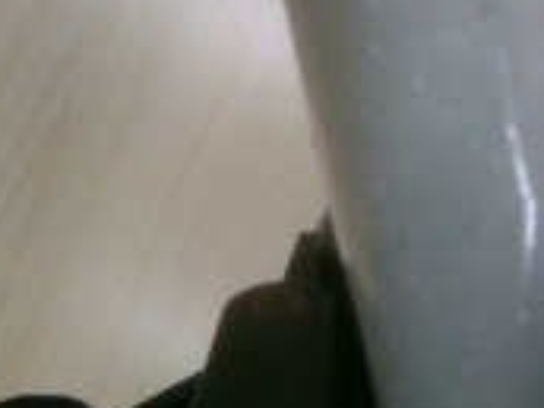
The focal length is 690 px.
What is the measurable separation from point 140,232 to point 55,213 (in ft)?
0.221

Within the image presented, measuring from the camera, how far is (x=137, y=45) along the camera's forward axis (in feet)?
0.913

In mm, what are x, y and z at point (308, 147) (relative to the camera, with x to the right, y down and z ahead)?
(27, -41, 493)

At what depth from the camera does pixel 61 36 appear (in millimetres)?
242

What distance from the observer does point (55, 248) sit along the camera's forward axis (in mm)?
294

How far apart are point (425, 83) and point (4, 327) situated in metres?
0.259

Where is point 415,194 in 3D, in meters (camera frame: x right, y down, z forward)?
(0.014, -0.001, 0.067)

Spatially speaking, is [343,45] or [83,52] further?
[83,52]

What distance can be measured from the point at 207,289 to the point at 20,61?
24.1 centimetres

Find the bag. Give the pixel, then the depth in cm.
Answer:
(482, 134), 6.4 cm

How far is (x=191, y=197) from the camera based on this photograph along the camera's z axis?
1.228 feet

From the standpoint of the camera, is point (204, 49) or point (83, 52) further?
point (204, 49)

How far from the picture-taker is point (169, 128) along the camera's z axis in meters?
0.325

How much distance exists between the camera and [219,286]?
46.6 centimetres

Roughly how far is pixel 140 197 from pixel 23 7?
0.123 meters

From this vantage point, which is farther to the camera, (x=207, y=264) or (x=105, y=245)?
(x=207, y=264)

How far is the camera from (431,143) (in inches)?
2.56

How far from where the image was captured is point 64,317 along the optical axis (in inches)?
12.73
